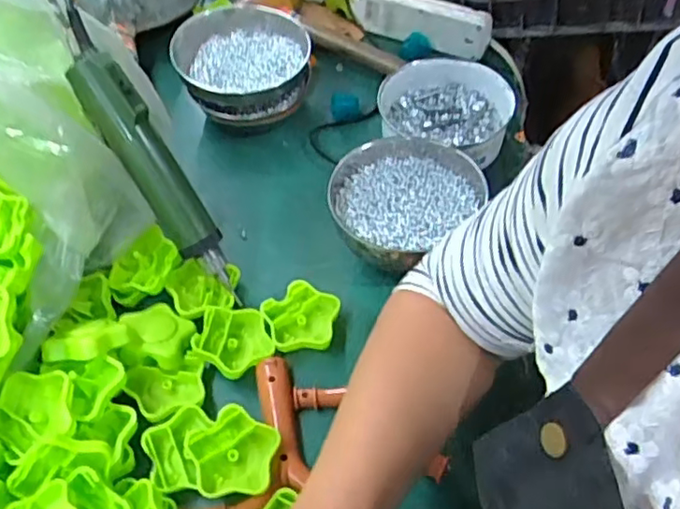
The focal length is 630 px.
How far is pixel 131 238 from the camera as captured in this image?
1.935ft

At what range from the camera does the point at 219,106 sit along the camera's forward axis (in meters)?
0.666

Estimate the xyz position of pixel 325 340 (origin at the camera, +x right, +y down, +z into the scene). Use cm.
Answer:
(-1.3, 7.5, 54.8)

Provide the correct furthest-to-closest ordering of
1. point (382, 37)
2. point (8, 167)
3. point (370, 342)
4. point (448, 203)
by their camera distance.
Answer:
point (382, 37)
point (448, 203)
point (8, 167)
point (370, 342)

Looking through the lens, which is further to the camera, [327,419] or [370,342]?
[327,419]

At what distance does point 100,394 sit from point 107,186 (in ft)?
0.575

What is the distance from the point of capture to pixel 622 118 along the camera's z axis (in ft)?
0.810

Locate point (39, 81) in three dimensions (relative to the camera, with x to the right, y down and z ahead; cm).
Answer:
(-25.3, -14.5, 53.8)

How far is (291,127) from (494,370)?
40.1 cm

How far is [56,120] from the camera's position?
477 mm

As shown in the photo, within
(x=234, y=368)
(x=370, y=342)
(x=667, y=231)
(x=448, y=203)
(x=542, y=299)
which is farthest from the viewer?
(x=448, y=203)

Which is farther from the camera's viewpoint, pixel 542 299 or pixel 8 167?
pixel 8 167

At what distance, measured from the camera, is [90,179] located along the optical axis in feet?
1.708

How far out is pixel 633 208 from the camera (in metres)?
0.247

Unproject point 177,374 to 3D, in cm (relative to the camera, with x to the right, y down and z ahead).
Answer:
(-14.0, 10.4, 54.1)

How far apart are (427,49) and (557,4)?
145 mm

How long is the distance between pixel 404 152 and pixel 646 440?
0.423 meters

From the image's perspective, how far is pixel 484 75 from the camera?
66.3 cm

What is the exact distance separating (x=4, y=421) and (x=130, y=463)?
97 millimetres

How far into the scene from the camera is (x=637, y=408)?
0.254 metres

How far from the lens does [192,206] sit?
55.9 cm

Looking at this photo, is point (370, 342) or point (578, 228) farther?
point (370, 342)

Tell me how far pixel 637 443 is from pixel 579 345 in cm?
5.2
